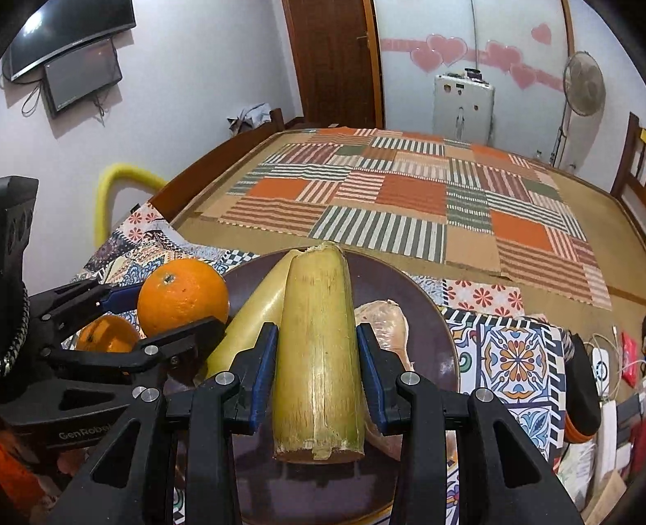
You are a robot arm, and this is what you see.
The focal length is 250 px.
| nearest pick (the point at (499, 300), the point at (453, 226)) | the point at (499, 300) |
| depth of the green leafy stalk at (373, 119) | no green leafy stalk in this image |
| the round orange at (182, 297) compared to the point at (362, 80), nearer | the round orange at (182, 297) |
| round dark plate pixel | (424, 309) |
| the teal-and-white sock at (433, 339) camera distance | can't see any teal-and-white sock |
